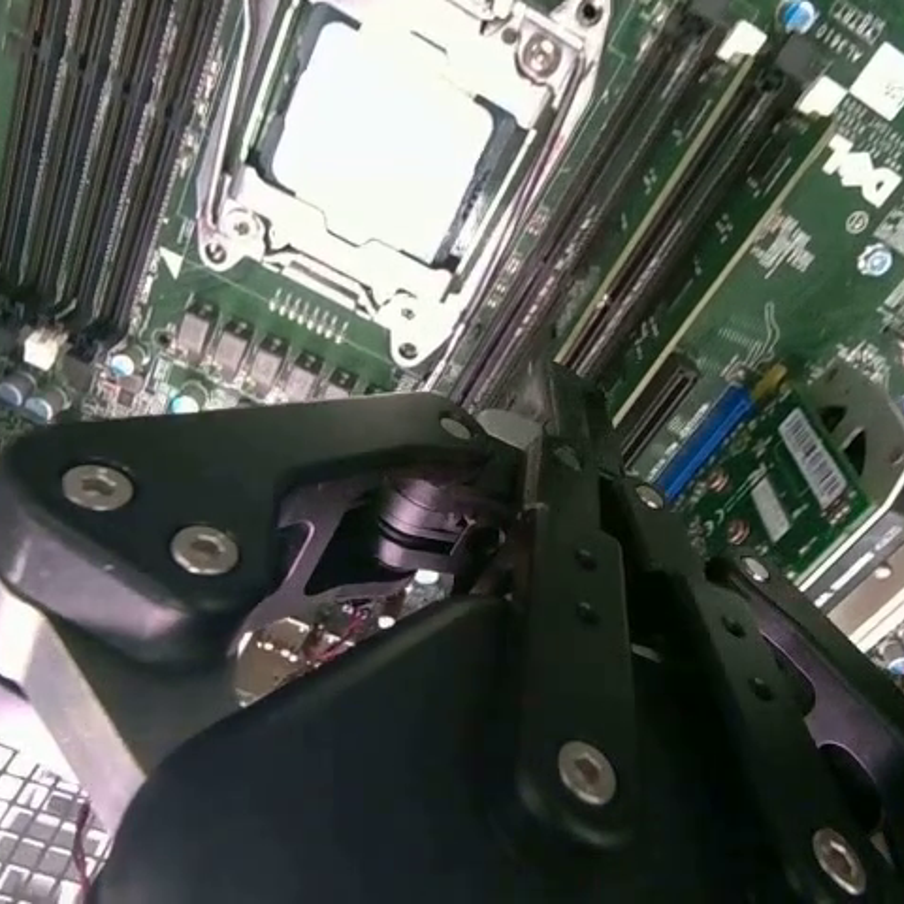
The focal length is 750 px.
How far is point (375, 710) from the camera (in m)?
0.07
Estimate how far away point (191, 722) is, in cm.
6.6
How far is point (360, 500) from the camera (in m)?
0.11
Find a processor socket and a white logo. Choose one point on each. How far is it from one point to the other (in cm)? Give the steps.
Processor socket: pixel (403, 127), depth ≈ 17.1 cm
White logo: pixel (850, 164), depth ≈ 17.8 cm
Offset in the image plane ≈ 10.6 cm
Depth offset = 17.8 - 17.1 = 0.7 cm
Distance = √(offset in the image plane² + depth offset²) = √(10.6² + 0.7²) = 10.6 cm
